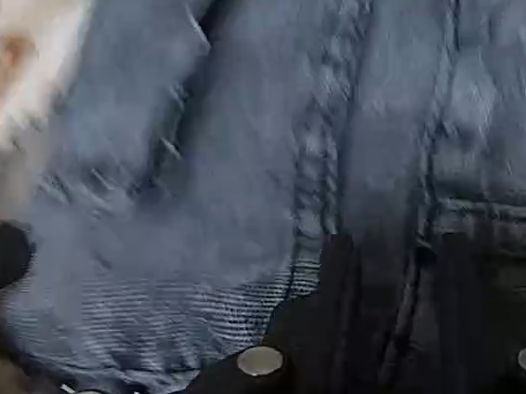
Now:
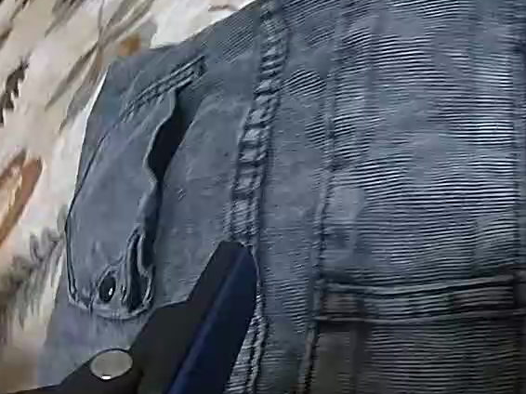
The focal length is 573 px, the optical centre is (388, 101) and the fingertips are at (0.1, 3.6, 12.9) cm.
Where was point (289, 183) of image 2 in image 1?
[393, 62]
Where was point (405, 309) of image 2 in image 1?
out of view
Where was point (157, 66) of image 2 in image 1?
out of view
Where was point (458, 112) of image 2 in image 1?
out of view
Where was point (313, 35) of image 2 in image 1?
out of view
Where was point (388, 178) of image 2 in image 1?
out of view
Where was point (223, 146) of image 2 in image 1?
[300, 10]
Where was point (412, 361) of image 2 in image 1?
out of view
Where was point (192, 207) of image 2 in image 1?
[254, 82]
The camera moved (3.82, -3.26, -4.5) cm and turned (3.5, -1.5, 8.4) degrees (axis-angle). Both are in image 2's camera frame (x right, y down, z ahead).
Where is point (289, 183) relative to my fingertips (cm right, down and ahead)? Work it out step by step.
In image 1: (393, 62)
Lens distortion: small
With the camera's turn undone = (393, 62) rotated by (-3.5, 1.5, -8.4) degrees = (405, 96)
Shift in x = 405 - 289 = 116 px
Pixels from centre = 405 - 388 = 17 px
Depth = (focal length * move right - pixels from centre * move ahead) / shift = (573 * 3.82 - 17 * (-4.5)) / 116 = (2188.86 - (-76.5)) / 116 = 2265.36 / 116 = 19.5 cm
Right of the camera = (x - centre x) * depth / focal length = (289 - 388) * 19.5 / 573 = -3.4 cm
Down from the camera = (y - centre y) * depth / focal length = (183 - 101) * 19.5 / 573 = 2.8 cm
From the fingertips = (right, down, depth) - fingertips = (-3.4, 2.8, 19.5) - (0.1, 3.6, 12.9) = (-3.5, -0.8, 6.6) cm
If I closed now, would that point be between the fingertips? no
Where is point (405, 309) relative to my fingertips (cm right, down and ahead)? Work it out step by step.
In image 1: out of view, so can't triangulate
Estimated depth: about 16.1 cm
Right of the camera: about 0.5 cm
Down from the camera: about 6.2 cm
From the fingertips = (right, down, depth) - fingertips = (0.5, 6.2, 16.1) - (0.1, 3.6, 12.9) = (0.4, 2.6, 3.2) cm
If I closed now, would that point be between the fingertips? no
